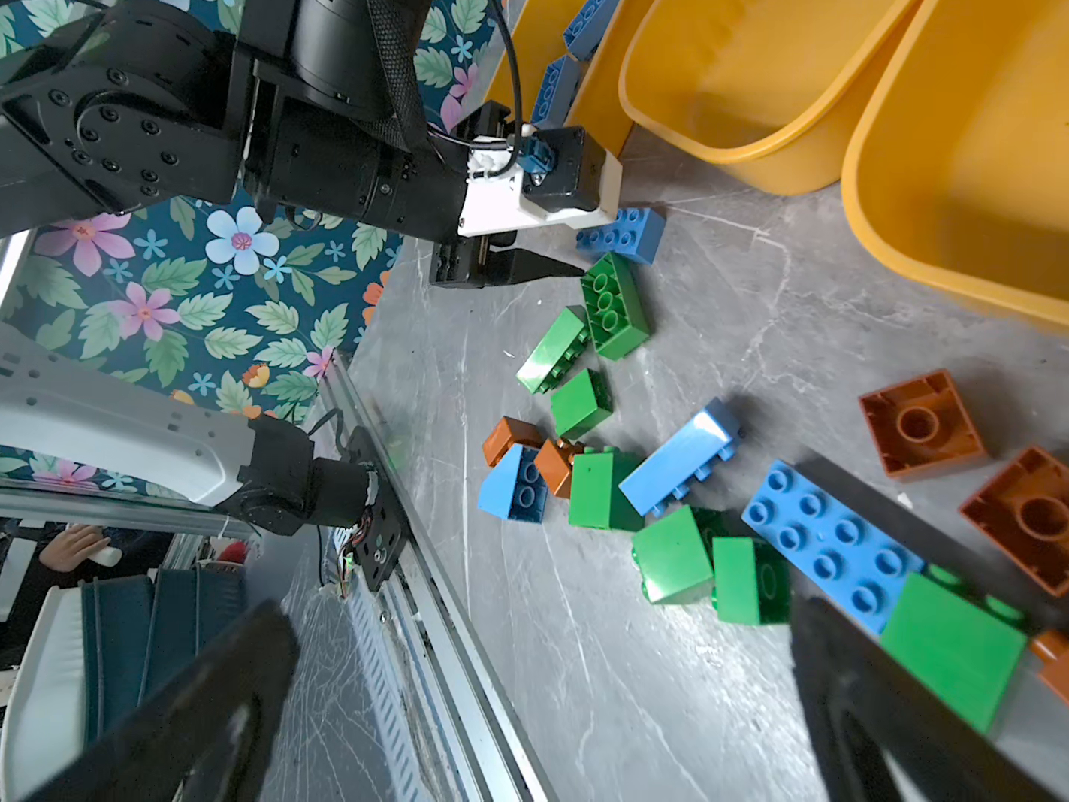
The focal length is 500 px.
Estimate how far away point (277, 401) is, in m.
0.794
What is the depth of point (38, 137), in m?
0.212
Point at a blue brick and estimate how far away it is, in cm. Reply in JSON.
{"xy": [831, 543], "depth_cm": 20.5}
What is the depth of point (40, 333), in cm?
62.5
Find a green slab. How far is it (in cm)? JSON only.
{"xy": [751, 568], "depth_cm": 21.4}
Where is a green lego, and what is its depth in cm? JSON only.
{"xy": [956, 640], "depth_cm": 16.1}
